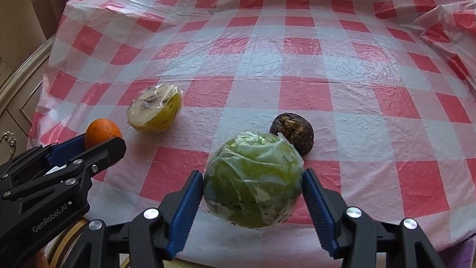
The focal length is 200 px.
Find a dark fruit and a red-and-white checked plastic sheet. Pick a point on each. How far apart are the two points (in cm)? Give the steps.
Dark fruit: pixel (293, 127), depth ≈ 15.9 cm
Red-and-white checked plastic sheet: pixel (394, 60), depth ≈ 25.5 cm
Gap across the image ≈ 21.8 cm
Depth gap = 25.5 - 15.9 = 9.6 cm
Distance = √(gap across the image² + depth gap²) = √(21.8² + 9.6²) = 23.8 cm
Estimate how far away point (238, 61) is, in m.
0.275
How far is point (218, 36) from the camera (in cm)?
34.2
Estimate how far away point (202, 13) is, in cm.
43.4
